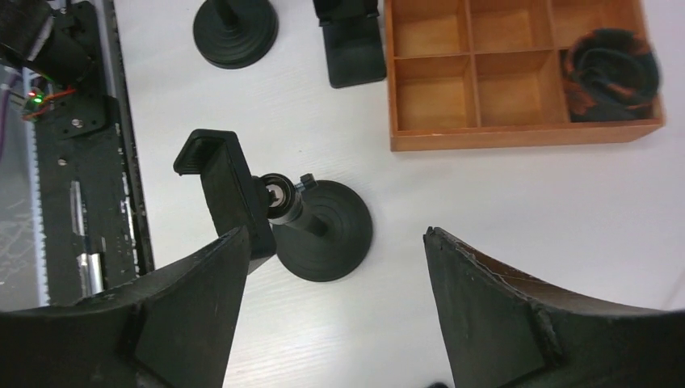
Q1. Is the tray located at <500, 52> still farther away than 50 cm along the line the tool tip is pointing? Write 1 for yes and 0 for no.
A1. 0

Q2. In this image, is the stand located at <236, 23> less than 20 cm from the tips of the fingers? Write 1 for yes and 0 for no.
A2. 0

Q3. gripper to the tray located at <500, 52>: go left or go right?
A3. right

